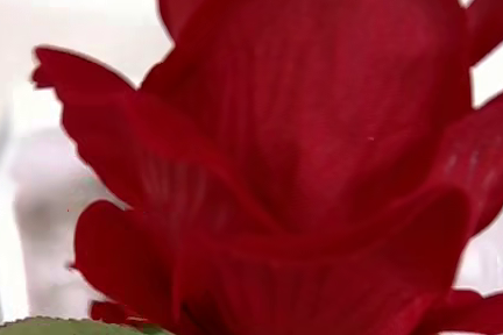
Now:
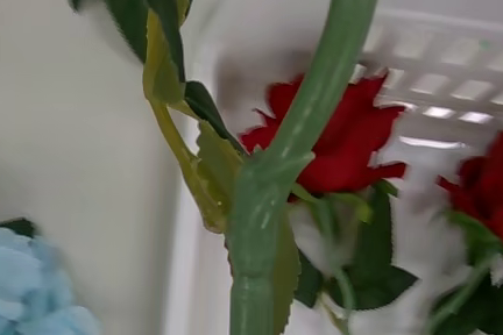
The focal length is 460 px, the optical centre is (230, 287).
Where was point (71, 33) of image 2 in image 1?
out of view
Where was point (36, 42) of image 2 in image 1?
out of view
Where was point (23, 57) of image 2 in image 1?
out of view
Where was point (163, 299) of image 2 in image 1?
out of view
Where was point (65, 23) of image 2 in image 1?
out of view
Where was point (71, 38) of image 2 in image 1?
out of view
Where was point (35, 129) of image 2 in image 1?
out of view
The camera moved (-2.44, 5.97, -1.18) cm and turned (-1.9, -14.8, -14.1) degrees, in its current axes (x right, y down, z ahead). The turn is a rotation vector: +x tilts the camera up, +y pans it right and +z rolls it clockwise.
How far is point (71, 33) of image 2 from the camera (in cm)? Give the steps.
Same point in image 1: out of view, so can't triangulate
Depth ~ 29.0 cm
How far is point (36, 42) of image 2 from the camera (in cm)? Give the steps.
Same point in image 1: out of view, so can't triangulate
Depth ~ 29.1 cm
